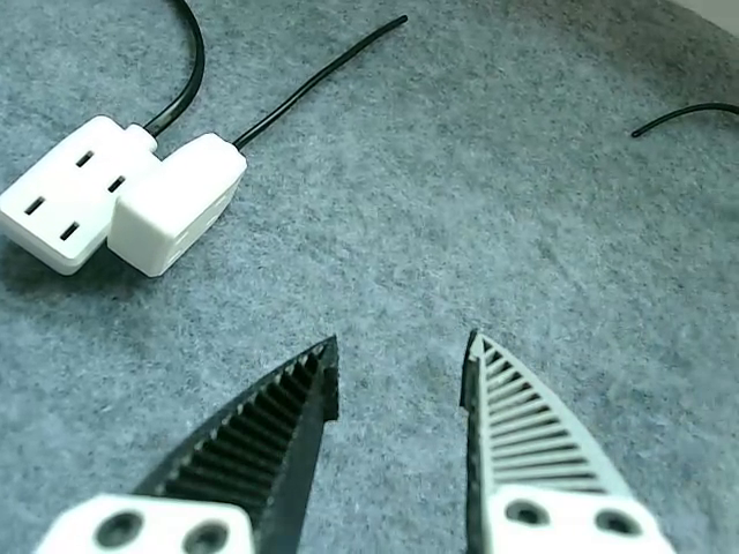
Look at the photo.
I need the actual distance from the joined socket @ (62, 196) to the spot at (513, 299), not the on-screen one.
It's about 174 millimetres.
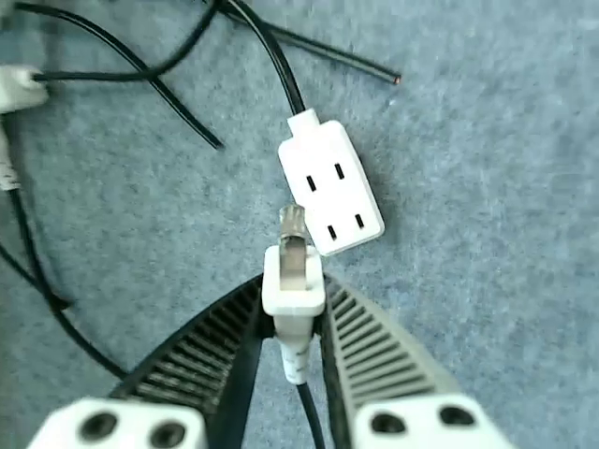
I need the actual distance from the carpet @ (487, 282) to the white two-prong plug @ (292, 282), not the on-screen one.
It's about 111 millimetres.
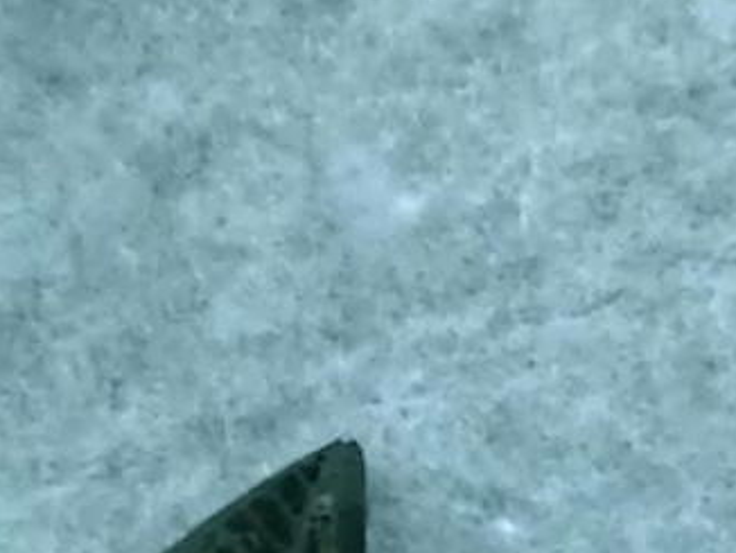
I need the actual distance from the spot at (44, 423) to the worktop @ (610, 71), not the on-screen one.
It's about 82 millimetres.
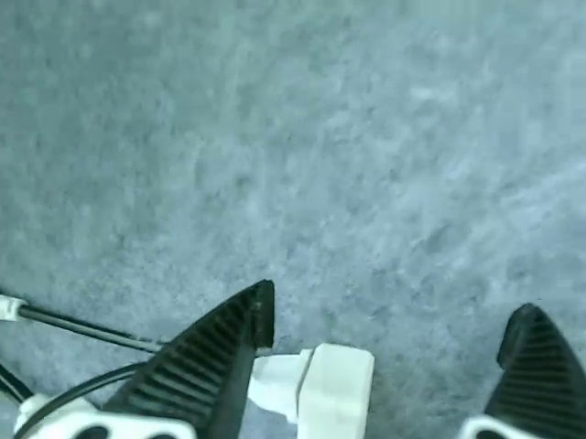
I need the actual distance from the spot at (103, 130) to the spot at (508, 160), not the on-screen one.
It's about 131 millimetres.
